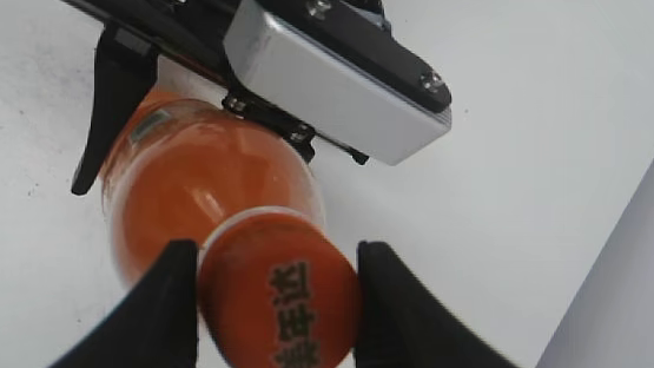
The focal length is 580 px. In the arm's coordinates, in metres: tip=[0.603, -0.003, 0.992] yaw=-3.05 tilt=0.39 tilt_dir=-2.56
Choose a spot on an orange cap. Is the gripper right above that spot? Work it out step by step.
Orange cap: pixel (281, 310)
Spot straight below the gripper: (279, 286)
Gap right in the image ~ -0.007 m
Gap up in the image ~ 0.004 m
Image right, in the arm's axes = (cos(yaw), sin(yaw)) = (cos(-3.05), sin(-3.05)) = (-0.996, -0.091)
Image up, in the arm's axes = (-sin(yaw), cos(yaw)) = (0.091, -0.996)
Move = gap right * image right + gap up * image up = -0.007 * (-0.996, -0.091) + 0.004 * (0.091, -0.996) = (0.007, -0.003) m
New position = tip + move = (0.603, -0.003) + (0.007, -0.003) = (0.610, -0.006) m
Distance to move = sqrt(0.007**2 + (-0.003)**2) = 0.008 m
Lined up (within 0.02 m)? 0.008 < 0.02, so yes
